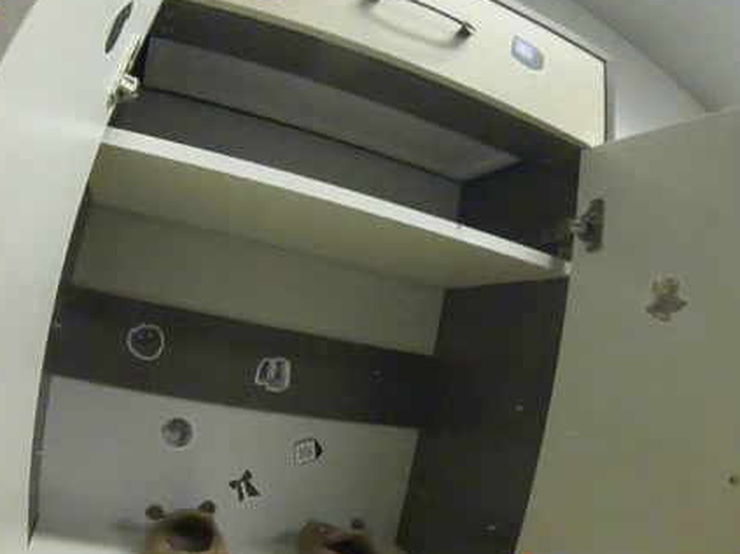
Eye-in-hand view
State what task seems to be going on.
Possibly storing or retrieving items in a cabinet

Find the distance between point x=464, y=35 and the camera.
54.6cm

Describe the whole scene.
An open cabinet with pale doors and a dark interior is seen from a tilted angle, with a drawer above it and a shelf inside. Several small stickers decorate the back panel and doors. Two brown items with small round ears, which look like slippers, sit at the bottom.

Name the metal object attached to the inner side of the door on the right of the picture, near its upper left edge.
A cabinet hinge

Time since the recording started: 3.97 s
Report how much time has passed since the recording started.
3.97 s

